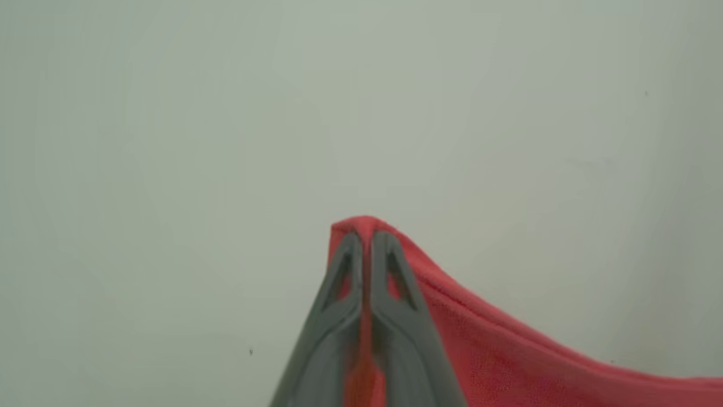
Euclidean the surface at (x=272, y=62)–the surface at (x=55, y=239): 24.5 centimetres
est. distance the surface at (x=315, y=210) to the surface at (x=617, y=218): 50.1 centimetres
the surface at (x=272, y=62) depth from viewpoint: 41.3 centimetres
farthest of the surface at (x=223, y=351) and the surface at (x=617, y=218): the surface at (x=617, y=218)
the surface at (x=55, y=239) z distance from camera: 34.5 centimetres
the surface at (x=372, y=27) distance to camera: 44.6 centimetres
